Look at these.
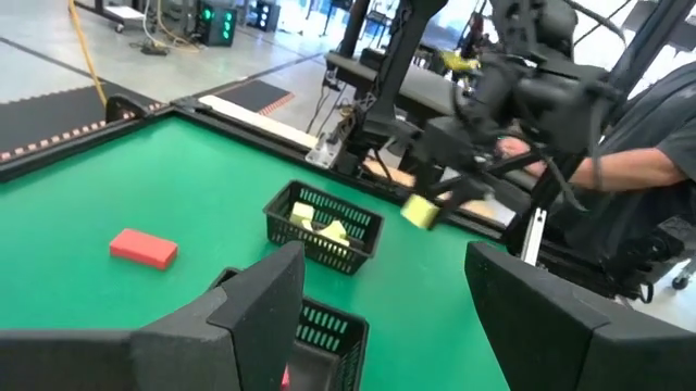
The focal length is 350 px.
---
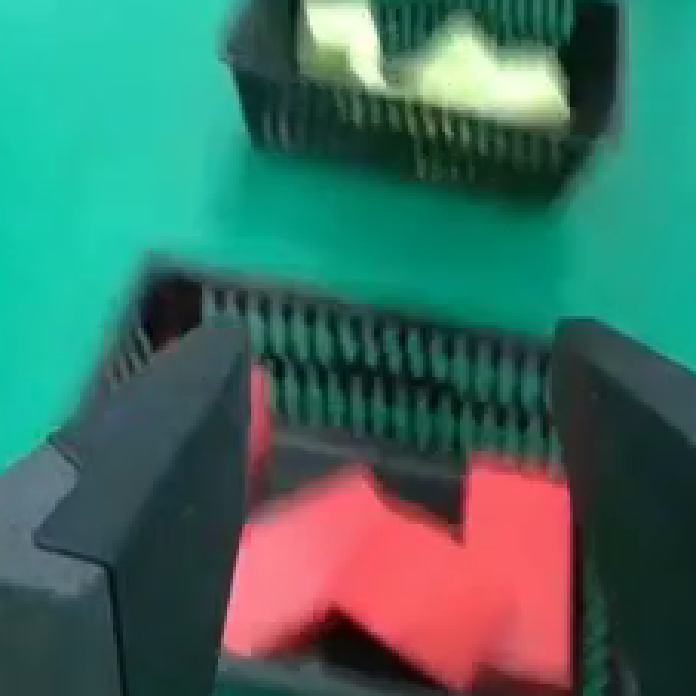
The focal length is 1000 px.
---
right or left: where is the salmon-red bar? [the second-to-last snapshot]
left

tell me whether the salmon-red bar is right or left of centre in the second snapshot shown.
right

